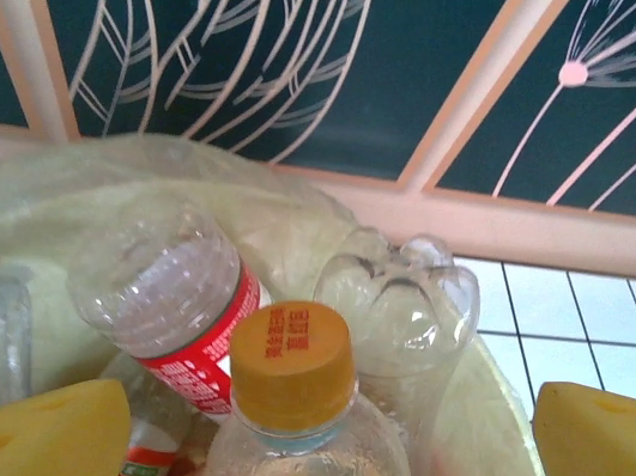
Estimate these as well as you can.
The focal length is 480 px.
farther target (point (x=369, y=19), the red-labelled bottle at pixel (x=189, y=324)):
point (x=369, y=19)
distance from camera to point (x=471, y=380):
198 millimeters
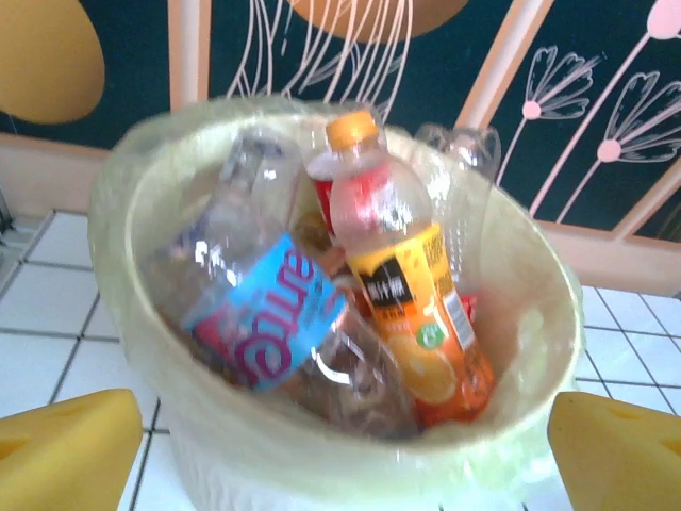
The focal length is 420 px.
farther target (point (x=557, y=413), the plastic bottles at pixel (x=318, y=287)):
the plastic bottles at pixel (x=318, y=287)
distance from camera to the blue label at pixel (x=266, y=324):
192 millimeters
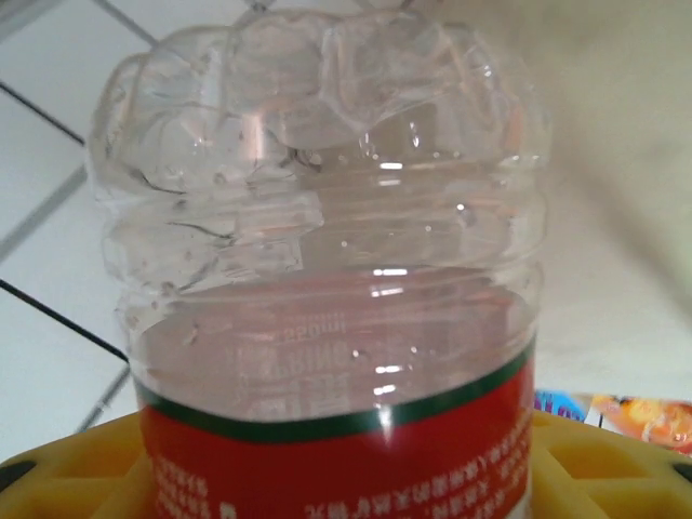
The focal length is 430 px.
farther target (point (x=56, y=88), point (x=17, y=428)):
point (x=56, y=88)
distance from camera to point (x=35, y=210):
264 millimeters
